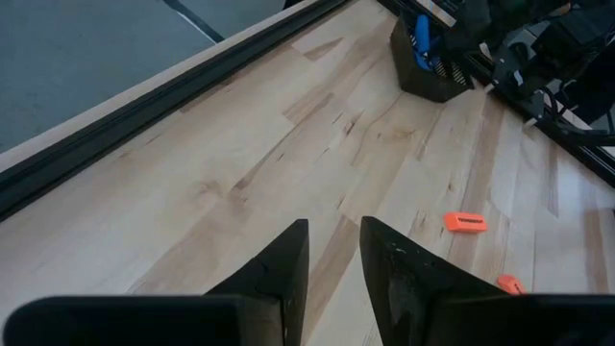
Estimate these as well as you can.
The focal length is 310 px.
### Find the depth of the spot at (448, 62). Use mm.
515 mm

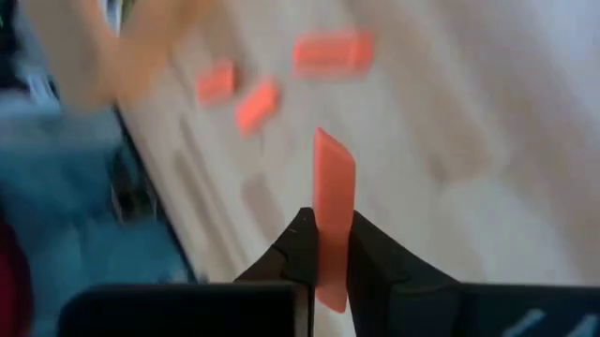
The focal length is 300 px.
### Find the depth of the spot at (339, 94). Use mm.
226 mm

